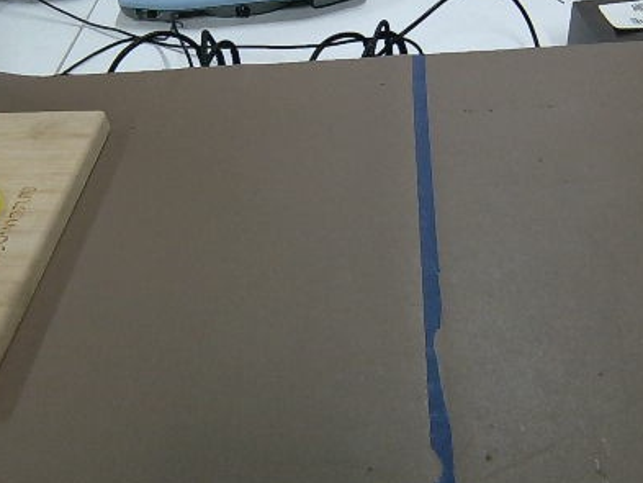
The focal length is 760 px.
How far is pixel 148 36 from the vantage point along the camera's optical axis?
822mm

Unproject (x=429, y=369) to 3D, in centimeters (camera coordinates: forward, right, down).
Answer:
(39.1, 5.5, 6.5)

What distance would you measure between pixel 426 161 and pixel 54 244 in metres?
0.245

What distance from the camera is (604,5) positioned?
67.6 cm

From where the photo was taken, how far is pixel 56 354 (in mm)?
422

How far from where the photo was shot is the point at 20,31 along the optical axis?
2.942 ft

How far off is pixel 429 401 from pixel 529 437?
1.94 inches

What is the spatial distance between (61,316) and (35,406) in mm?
59

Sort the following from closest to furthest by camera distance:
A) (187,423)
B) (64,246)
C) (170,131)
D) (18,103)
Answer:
(187,423)
(64,246)
(170,131)
(18,103)

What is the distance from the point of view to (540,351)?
392 mm

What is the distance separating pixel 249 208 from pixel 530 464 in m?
0.231

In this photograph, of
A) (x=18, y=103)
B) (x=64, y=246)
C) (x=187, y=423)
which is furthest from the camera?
(x=18, y=103)

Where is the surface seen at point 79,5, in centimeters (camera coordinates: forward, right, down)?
(93.0, -30.3, -29.5)

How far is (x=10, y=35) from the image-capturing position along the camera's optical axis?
0.896 meters

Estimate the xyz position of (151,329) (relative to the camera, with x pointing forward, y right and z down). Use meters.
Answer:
(0.427, -0.095, 0.049)

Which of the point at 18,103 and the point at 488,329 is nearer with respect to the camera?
the point at 488,329

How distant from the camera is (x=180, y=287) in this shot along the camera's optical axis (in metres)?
0.446

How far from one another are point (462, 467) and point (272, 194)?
0.217m

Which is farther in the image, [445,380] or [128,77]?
[128,77]

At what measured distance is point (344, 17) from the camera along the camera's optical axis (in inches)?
33.12

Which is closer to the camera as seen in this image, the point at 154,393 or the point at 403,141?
the point at 154,393

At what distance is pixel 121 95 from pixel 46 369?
25.4 centimetres

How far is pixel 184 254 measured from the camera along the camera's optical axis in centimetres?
46.5
